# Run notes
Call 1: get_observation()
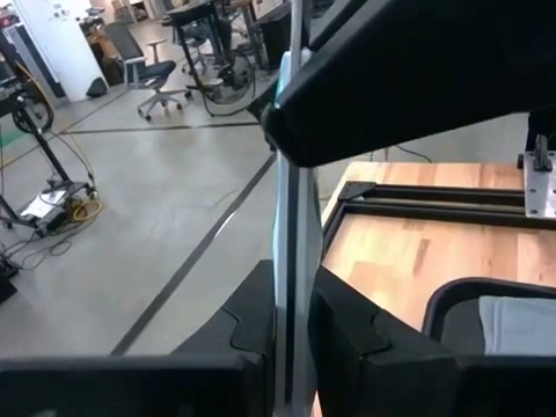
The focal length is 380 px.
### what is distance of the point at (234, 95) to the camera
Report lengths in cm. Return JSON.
{"estimate_cm": 414}

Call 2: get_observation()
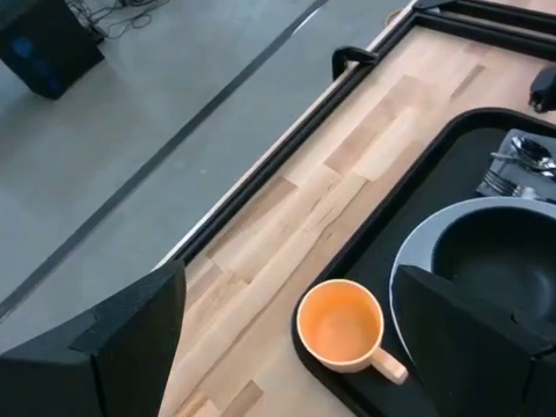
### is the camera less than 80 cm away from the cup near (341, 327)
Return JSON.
{"estimate": true}

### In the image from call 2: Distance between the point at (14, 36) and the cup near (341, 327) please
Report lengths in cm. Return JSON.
{"estimate_cm": 251}

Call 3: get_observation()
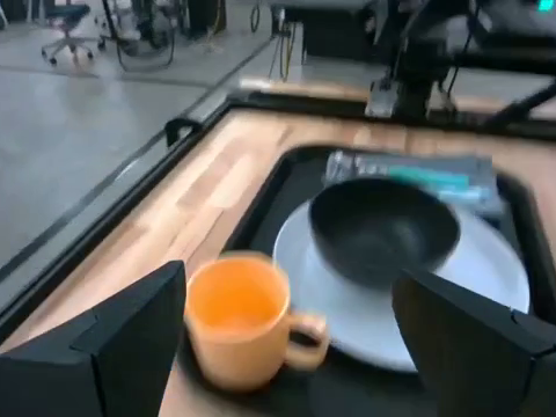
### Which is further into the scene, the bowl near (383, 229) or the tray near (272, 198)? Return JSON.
{"estimate": "tray"}

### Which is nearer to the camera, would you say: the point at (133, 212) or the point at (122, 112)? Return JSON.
{"estimate": "point at (133, 212)"}

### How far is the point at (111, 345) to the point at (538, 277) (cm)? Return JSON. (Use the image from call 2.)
{"estimate_cm": 48}

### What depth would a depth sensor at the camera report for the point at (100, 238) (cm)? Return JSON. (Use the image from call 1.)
{"estimate_cm": 251}

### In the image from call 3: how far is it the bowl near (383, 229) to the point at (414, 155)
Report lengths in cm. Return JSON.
{"estimate_cm": 24}

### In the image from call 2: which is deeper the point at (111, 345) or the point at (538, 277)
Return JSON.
{"estimate": "point at (538, 277)"}

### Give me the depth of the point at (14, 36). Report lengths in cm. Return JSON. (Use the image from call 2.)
{"estimate_cm": 204}

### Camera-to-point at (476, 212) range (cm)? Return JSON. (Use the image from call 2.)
{"estimate_cm": 42}

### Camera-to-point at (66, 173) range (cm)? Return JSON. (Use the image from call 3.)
{"estimate_cm": 220}

